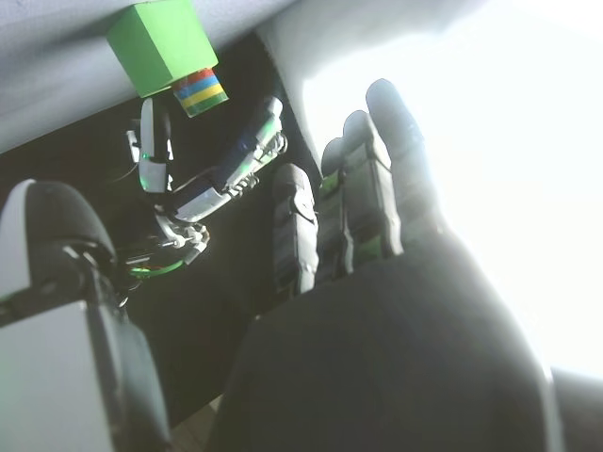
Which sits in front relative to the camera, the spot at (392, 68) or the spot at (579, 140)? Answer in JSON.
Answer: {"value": "spot at (579, 140)"}
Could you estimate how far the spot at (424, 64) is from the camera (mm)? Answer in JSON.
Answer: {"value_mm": 450}
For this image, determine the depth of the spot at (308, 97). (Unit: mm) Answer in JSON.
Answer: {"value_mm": 616}
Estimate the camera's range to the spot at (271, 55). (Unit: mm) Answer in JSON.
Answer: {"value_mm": 622}
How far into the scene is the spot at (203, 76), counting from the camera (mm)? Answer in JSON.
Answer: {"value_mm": 302}
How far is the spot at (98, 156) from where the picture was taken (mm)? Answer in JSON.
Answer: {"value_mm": 761}
